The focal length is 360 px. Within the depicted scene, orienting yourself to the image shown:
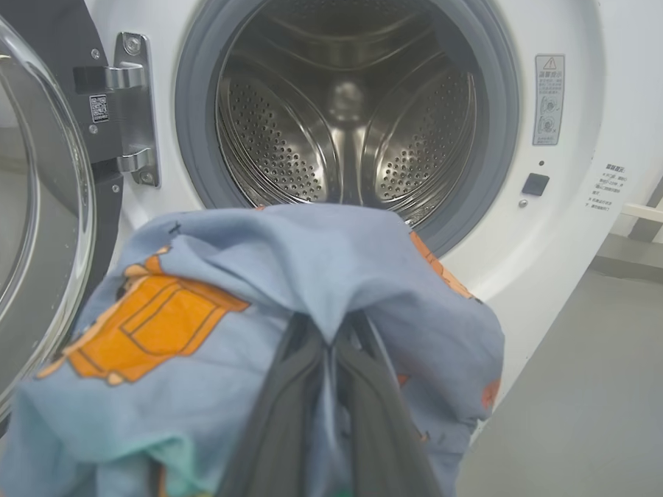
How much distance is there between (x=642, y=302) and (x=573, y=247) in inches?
41.51

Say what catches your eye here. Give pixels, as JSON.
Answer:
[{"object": "clothes", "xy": [309, 276]}]

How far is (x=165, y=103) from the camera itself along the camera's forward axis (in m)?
0.32

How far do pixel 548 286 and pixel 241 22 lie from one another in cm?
40.4

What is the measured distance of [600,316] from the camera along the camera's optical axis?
1.01m

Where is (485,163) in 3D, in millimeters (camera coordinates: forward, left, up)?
(350, -148, 83)

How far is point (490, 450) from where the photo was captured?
23.56 inches

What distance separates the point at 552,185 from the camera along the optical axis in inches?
14.04

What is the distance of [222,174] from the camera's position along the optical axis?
1.229ft

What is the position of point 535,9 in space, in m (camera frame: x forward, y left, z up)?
(0.279, -0.163, 0.191)

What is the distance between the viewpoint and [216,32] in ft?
0.96

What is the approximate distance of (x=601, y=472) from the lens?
593 mm

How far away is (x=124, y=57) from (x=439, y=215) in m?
0.33

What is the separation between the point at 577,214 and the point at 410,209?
168mm

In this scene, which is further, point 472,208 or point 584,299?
point 584,299

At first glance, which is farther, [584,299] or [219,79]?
[584,299]

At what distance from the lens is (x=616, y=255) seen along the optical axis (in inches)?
49.06

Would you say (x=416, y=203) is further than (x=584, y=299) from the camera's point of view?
No
